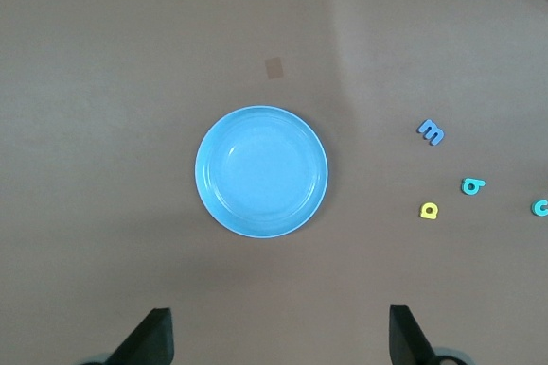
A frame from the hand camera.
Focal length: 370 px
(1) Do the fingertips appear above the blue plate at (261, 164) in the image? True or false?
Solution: false
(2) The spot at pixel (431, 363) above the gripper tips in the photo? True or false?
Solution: false
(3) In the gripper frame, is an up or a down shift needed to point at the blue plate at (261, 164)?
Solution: up
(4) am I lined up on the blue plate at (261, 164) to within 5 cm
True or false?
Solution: false
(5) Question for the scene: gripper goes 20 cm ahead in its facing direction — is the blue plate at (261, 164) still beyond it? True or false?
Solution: true
